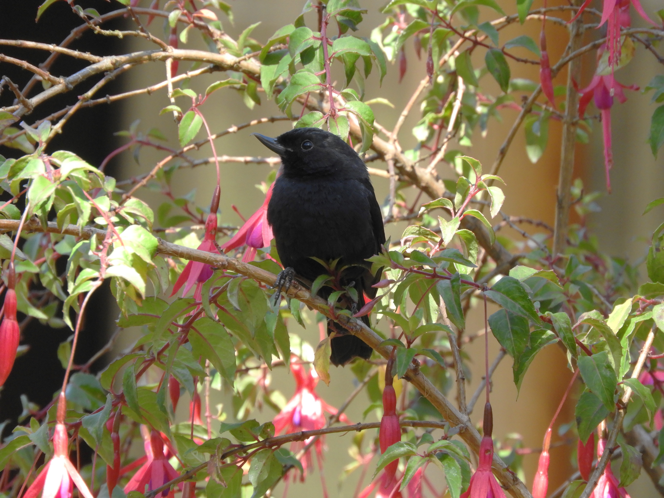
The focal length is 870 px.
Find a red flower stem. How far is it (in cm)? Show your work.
Position in the image: (486, 344)
Edge pixels: (484, 293), (487, 402)
Apparent size = √((487 − 484)² + (402 − 293)²) = 109 px
Actual size ≈ 3.8 cm
Depth = focal length × actual size ÷ apparent size = 870 × 3.8 ÷ 109 = 30.3 cm
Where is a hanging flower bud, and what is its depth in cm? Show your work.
Position in the image: (389, 421)
Edge pixels: (389, 359), (389, 483)
Apparent size = 483 − 359 = 124 px
Actual size ≈ 4.5 cm
Depth = focal length × actual size ÷ apparent size = 870 × 4.5 ÷ 124 = 31.6 cm
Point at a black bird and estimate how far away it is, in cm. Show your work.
Position in the image: (326, 220)
Edge pixels: (304, 128), (358, 355)
Apparent size = √((358 − 304)² + (355 − 128)²) = 233 px
Actual size ≈ 11.1 cm
Depth = focal length × actual size ÷ apparent size = 870 × 11.1 ÷ 233 = 41.4 cm
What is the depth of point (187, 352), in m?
0.330
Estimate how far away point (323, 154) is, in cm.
42.7
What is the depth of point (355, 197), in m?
0.412
